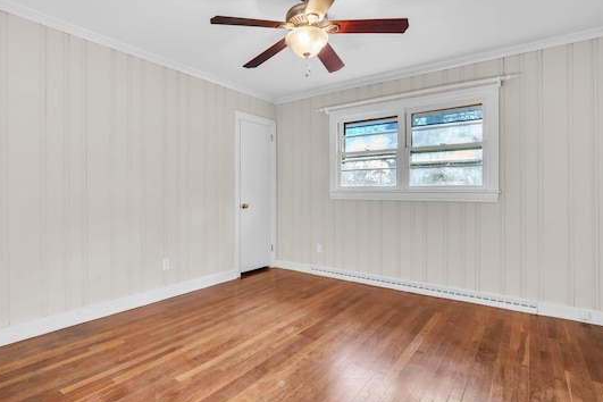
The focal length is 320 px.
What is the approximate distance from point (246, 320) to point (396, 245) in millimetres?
1964

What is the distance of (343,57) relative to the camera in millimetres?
3379

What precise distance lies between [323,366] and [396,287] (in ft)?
6.44

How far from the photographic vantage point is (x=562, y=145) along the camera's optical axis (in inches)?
119

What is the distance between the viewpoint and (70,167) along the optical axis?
2733 mm

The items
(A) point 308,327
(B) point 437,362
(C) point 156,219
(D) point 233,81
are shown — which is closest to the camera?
(B) point 437,362

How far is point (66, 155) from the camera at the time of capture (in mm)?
2702

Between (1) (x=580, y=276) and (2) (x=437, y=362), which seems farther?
(1) (x=580, y=276)

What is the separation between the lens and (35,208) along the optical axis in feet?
8.32

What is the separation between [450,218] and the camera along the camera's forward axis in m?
3.58

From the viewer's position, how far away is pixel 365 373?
215 cm

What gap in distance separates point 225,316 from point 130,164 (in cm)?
175

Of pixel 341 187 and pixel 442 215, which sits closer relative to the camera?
pixel 442 215

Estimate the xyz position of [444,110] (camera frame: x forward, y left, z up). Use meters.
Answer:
(3.61, -1.58, 1.01)

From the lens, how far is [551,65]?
3.03 m

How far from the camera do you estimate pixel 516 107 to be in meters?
3.21

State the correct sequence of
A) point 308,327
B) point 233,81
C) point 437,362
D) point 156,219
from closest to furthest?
point 437,362 < point 308,327 < point 156,219 < point 233,81

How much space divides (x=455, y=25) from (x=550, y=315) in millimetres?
2738

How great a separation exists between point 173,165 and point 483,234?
337cm

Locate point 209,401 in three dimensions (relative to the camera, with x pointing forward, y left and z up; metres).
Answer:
(1.84, 0.51, -1.10)

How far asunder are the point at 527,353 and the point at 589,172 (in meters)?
1.70

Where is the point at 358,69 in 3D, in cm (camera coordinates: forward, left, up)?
(375, -66, 154)
